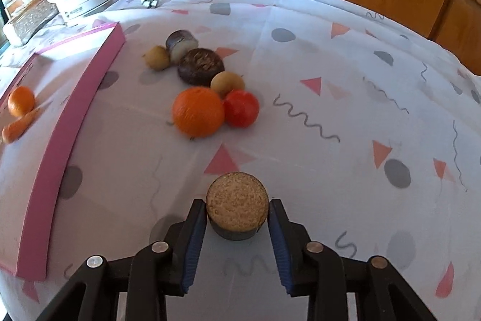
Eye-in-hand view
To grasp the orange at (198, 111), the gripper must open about 37 mm.
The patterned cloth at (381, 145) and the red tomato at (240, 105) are 133 mm apart.
